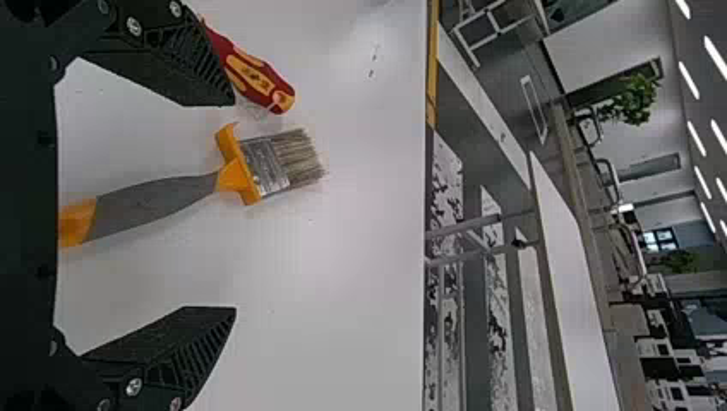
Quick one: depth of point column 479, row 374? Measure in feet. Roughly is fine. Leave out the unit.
7

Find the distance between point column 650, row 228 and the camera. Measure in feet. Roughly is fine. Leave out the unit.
33

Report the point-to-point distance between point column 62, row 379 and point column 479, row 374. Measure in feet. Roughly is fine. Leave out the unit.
8

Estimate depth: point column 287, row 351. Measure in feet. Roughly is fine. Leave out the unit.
1

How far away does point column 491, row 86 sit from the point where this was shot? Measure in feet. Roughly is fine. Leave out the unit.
14

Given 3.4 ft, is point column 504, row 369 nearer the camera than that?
No

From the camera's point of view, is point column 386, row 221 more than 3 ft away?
No

